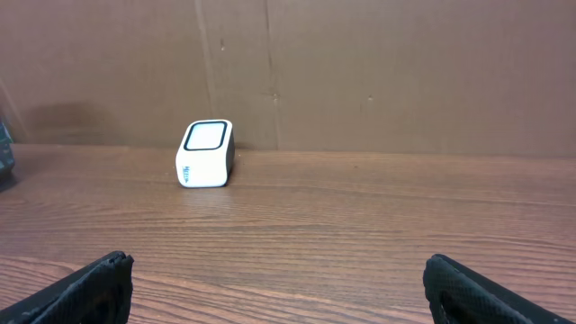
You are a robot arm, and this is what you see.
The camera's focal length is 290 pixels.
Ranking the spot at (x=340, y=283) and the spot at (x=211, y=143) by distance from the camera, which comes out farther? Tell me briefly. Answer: The spot at (x=211, y=143), I'd say.
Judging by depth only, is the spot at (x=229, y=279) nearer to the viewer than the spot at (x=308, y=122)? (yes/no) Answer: yes
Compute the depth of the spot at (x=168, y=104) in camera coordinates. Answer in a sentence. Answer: I'd say 67.6 cm.
